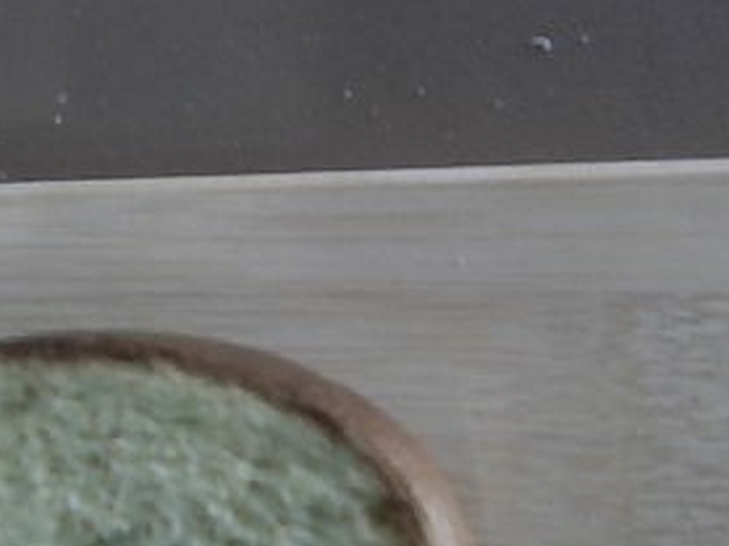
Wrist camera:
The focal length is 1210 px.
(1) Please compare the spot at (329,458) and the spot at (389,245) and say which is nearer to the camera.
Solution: the spot at (329,458)
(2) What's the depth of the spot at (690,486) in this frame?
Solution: 0.164m
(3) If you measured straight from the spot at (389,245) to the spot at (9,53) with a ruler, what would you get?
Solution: 0.076m
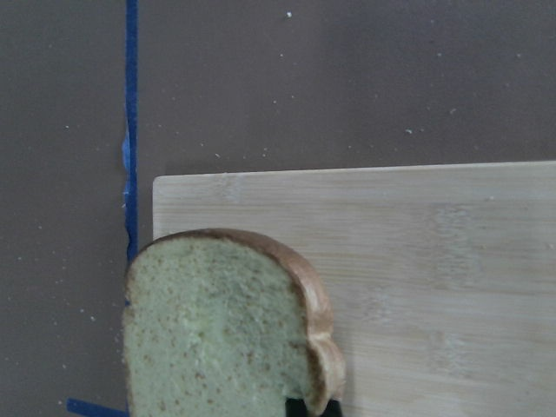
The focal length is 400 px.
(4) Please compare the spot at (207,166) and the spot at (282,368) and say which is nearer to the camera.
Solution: the spot at (282,368)
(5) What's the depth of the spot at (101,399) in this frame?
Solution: 0.277m
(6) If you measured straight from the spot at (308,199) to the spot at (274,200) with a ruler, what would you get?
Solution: 0.019m
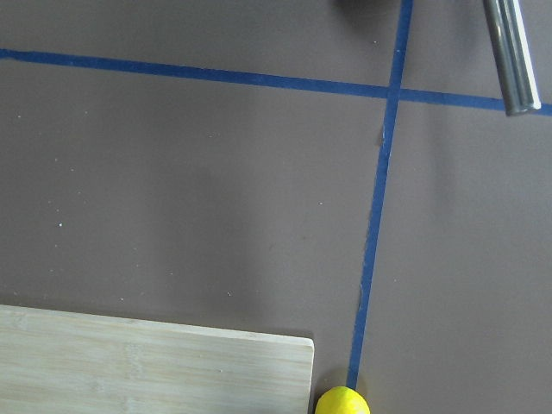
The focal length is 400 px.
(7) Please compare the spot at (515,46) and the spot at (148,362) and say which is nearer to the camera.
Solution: the spot at (515,46)
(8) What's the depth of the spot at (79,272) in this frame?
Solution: 0.389m
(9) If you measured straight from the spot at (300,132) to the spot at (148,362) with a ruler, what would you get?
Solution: 0.262m
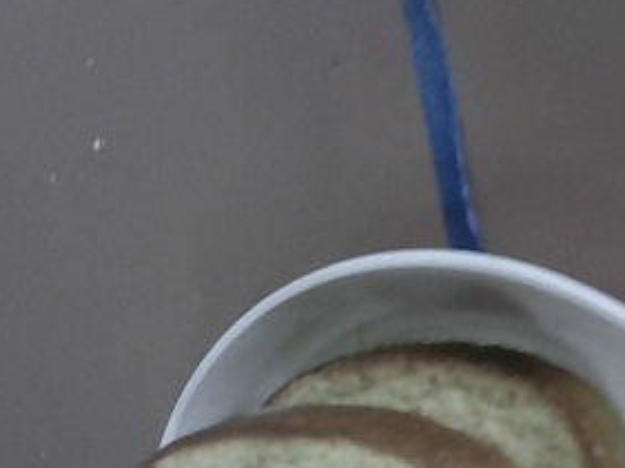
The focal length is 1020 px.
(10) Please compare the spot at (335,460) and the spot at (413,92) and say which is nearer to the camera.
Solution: the spot at (335,460)
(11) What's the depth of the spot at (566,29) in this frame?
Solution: 0.222m
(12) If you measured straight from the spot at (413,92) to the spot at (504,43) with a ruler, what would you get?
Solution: 0.028m
